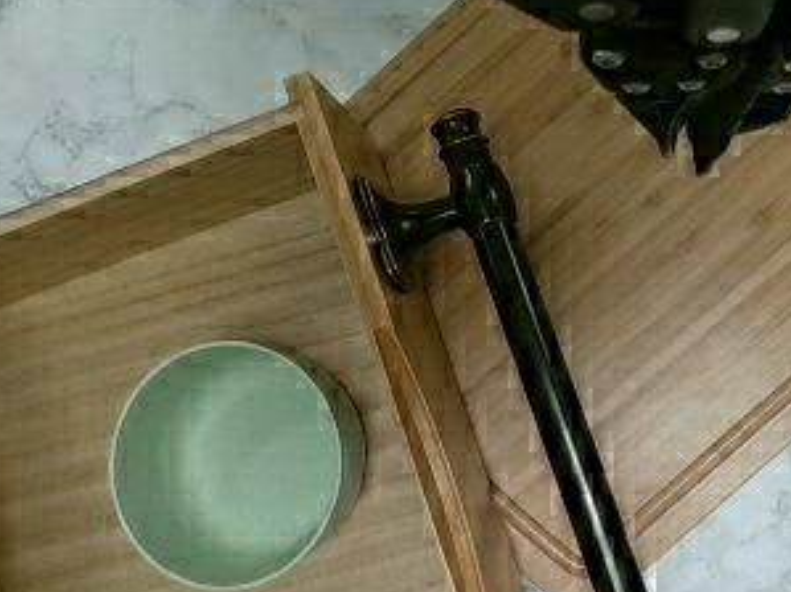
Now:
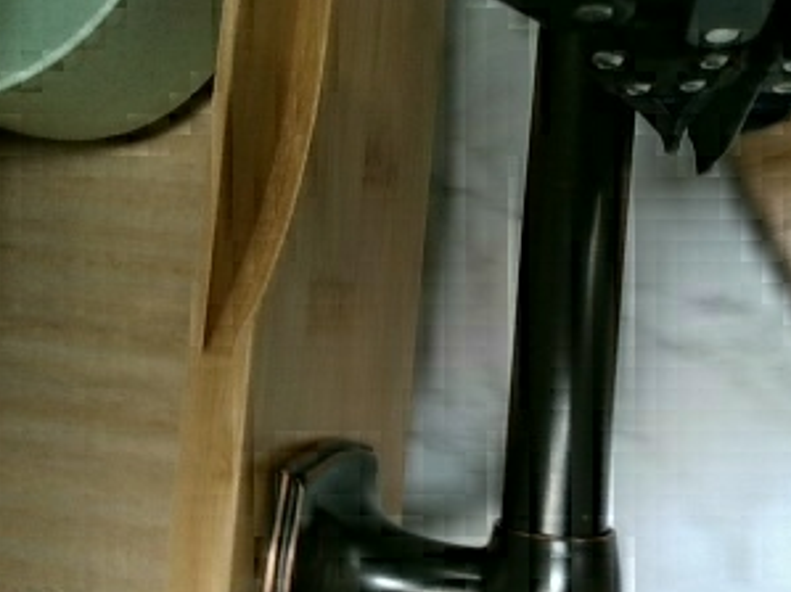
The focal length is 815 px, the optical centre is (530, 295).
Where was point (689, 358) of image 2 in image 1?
hidden
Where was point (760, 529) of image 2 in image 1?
out of view
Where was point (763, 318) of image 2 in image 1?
hidden
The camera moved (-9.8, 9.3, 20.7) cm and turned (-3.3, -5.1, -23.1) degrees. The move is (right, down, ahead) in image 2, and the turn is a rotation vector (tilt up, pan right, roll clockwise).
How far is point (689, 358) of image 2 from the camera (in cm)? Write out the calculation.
Same point in image 1: hidden, so can't triangulate
Estimated depth ≈ 23.8 cm
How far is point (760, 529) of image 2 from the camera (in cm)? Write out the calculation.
Same point in image 1: out of view, so can't triangulate
Estimated depth ≈ 23.0 cm
